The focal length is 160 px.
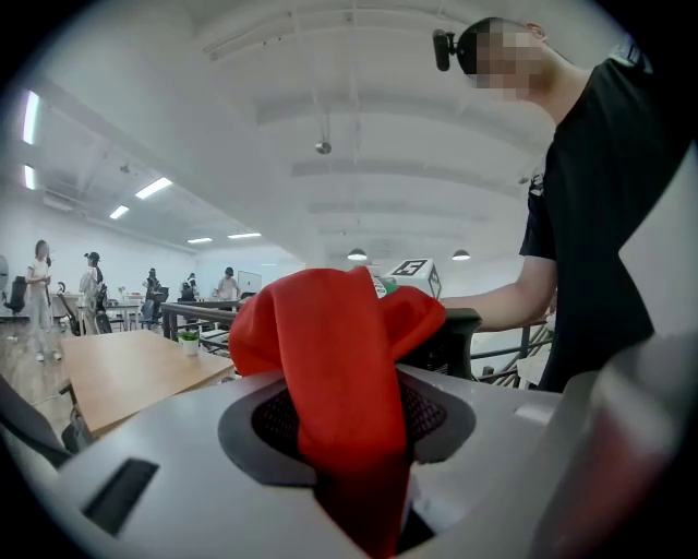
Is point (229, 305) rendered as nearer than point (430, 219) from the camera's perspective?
Yes

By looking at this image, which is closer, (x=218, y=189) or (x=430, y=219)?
(x=218, y=189)

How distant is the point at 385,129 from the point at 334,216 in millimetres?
2883

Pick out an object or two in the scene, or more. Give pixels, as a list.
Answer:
- red garment (341,361)

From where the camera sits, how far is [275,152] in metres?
2.519

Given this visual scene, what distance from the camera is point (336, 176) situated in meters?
3.279

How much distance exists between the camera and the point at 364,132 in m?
2.224

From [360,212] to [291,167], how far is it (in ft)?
7.335

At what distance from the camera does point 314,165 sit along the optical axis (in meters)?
2.944

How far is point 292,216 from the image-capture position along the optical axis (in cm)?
391.8

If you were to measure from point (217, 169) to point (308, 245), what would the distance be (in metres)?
3.791

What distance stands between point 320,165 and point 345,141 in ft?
2.524

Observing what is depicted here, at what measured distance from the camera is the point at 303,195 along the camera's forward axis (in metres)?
3.866

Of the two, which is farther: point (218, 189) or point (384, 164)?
point (384, 164)

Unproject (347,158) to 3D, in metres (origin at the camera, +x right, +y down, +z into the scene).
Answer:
(-0.022, -2.391, 2.807)

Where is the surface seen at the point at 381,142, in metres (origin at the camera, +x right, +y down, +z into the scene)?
(0.585, -2.474, 2.416)

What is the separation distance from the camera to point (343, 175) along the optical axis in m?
3.248

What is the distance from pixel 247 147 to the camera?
5.974ft
